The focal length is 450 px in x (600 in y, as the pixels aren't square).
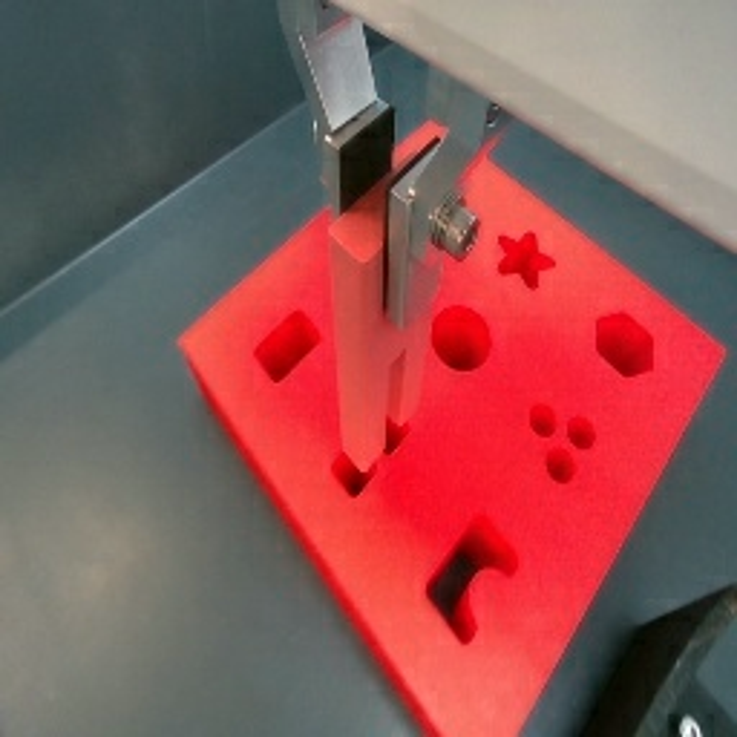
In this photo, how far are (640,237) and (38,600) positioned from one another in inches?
18.04

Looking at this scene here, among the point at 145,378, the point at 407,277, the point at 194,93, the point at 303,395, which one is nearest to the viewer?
the point at 407,277

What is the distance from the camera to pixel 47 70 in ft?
0.99

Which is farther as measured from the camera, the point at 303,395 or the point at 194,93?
the point at 194,93

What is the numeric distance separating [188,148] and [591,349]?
13.18 inches

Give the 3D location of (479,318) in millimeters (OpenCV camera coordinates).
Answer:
(71, -23, 270)

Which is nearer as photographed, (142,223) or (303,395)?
(303,395)

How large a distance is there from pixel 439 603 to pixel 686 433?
18.5 centimetres

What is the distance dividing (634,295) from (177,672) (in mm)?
309

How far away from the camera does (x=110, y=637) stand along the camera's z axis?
0.24 m

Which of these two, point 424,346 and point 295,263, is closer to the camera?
point 424,346

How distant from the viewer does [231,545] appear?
0.860 ft

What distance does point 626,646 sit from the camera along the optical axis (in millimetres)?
238

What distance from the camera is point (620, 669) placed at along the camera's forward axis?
8.95 inches

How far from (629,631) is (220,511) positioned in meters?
0.24

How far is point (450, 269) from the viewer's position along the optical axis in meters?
0.28

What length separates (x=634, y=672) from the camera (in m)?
0.21

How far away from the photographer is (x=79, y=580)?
254 millimetres

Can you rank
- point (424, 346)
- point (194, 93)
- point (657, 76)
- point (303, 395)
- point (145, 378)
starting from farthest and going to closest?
point (194, 93), point (145, 378), point (303, 395), point (424, 346), point (657, 76)

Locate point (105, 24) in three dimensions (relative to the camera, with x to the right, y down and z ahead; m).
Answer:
(-0.180, -0.183, 0.315)

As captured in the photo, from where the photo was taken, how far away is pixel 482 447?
233 mm

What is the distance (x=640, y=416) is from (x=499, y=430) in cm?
7.8

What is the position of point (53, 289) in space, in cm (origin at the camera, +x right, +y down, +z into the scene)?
(-23.7, -4.6, 34.4)
